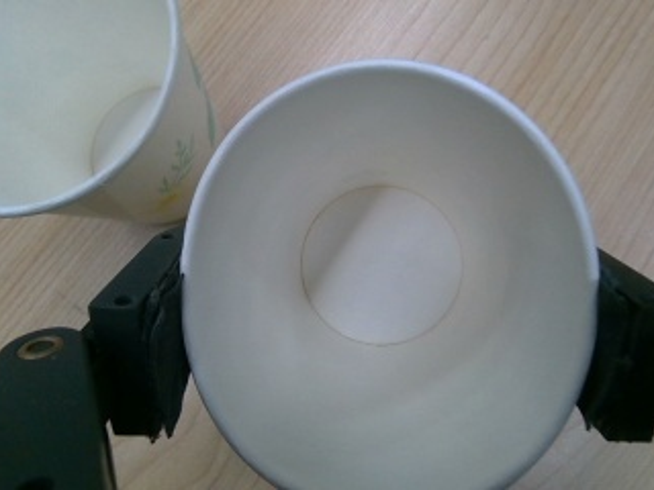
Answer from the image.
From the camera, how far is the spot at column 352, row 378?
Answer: 10.8 cm
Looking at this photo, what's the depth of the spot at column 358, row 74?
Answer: 8.0 cm
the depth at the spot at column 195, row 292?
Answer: 8.0 cm
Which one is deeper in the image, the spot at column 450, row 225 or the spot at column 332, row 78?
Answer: The spot at column 450, row 225
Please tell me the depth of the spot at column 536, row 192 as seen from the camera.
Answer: 8.4 cm
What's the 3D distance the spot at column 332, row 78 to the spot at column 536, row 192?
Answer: 4.4 cm
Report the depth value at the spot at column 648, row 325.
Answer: 6.8 cm
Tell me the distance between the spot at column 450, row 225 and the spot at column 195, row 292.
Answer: 7.9 cm
